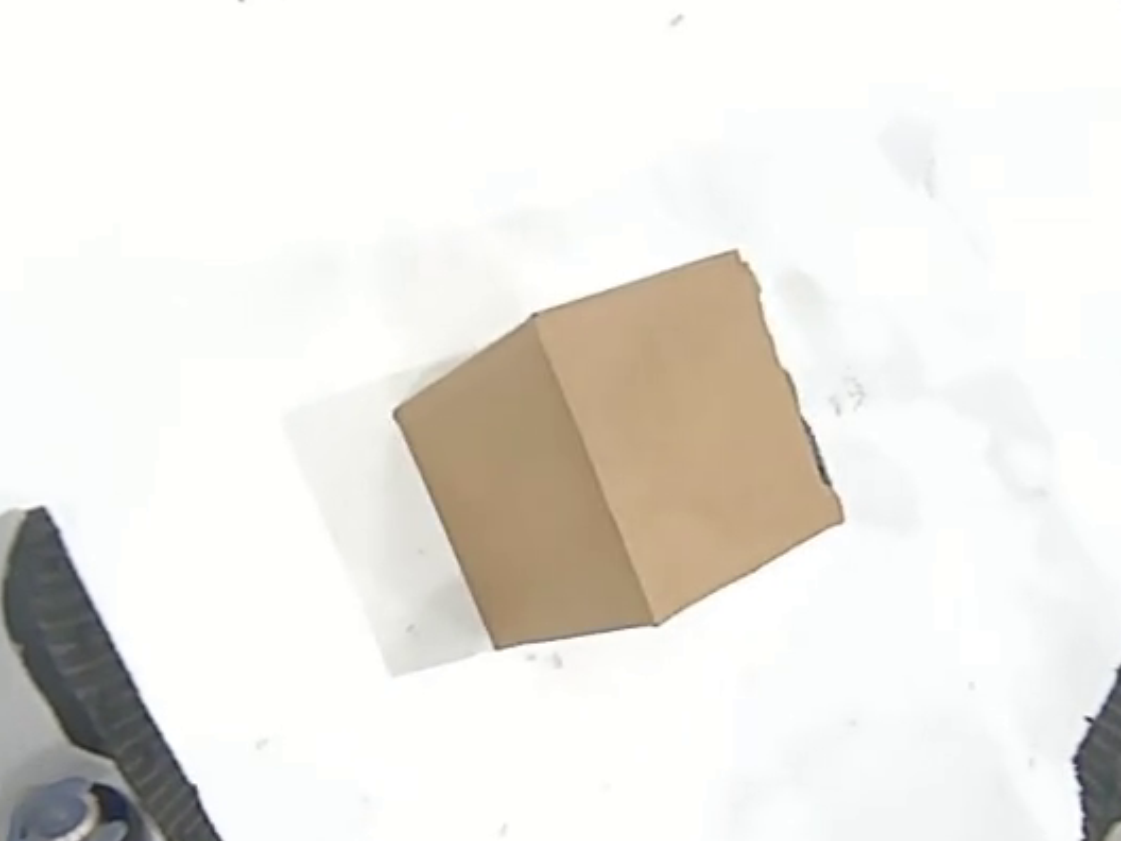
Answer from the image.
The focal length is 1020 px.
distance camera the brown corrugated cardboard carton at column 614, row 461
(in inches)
Roughly 9.8 inches.
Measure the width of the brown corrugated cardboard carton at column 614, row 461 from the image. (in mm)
Probably around 106 millimeters.
